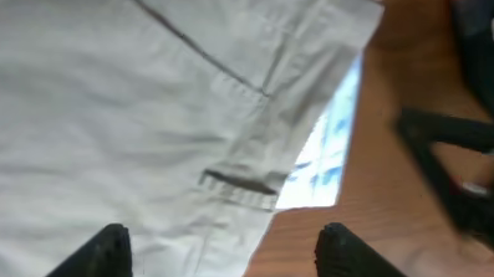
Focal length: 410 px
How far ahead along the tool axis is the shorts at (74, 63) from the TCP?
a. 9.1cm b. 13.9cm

b

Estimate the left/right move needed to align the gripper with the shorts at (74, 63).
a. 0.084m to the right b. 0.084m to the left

b

